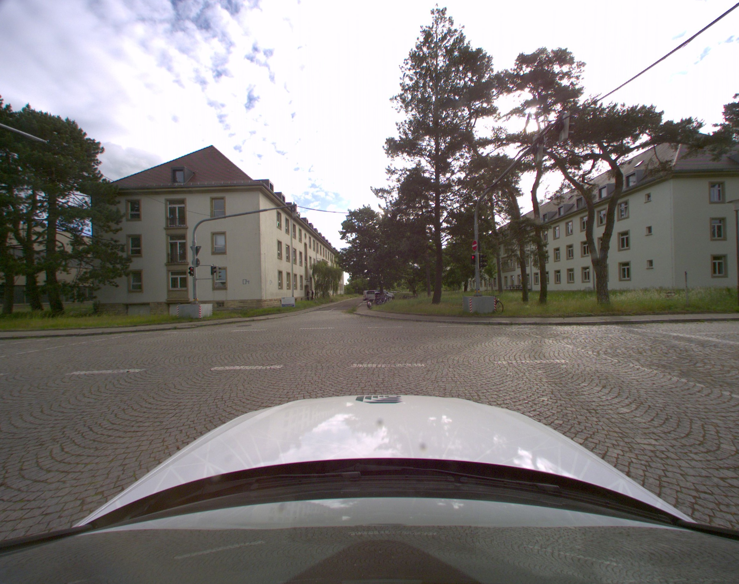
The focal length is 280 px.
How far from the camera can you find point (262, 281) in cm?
2726

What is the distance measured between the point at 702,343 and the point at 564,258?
41.5 metres

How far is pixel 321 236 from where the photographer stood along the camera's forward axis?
200 feet

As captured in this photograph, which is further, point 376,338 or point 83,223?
point 83,223

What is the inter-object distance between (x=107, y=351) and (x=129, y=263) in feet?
73.4

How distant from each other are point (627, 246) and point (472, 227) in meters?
26.6

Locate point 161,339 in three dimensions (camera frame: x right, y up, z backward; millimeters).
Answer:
(-7892, -1779, -10216)

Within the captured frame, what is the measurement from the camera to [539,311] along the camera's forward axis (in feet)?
48.3

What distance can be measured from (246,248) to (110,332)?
577 inches

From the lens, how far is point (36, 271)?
63.0 feet

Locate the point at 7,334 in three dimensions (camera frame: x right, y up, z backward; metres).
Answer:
(-17.53, -2.06, -13.21)

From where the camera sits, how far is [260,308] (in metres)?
26.7

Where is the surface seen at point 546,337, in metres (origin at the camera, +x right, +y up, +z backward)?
(5.17, -1.40, -8.31)

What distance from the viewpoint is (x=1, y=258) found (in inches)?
748

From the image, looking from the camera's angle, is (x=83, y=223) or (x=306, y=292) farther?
(x=306, y=292)

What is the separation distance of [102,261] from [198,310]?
12.3 m

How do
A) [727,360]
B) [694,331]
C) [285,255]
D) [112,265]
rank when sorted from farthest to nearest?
1. [285,255]
2. [112,265]
3. [694,331]
4. [727,360]

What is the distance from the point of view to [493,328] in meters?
10.5

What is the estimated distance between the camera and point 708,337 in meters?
7.79

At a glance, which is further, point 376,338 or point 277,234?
point 277,234

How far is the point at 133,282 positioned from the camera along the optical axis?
2792 cm

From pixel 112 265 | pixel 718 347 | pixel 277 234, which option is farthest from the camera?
pixel 277 234

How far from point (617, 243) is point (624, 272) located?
134 inches
